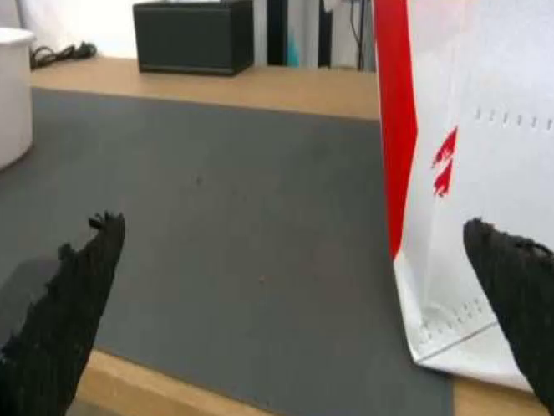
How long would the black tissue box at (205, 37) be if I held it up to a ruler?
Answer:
22.7 centimetres
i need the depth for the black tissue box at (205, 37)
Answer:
74.2 centimetres
